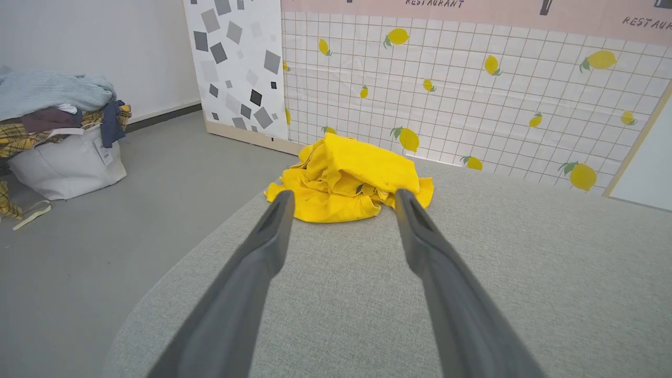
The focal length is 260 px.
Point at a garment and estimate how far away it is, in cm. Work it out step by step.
Location: (349, 181)
Edges: (342, 222), (360, 141)
Apparent span = √((360 − 342)² + (222 − 141)²) = 83 px
Physical span ≈ 11.9 cm
Distance from the camera = focal length × physical span ÷ apparent span = 260 × 11.9 ÷ 83 = 37.3 cm
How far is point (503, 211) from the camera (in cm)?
36.5
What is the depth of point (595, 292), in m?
0.248
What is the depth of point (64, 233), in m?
0.807
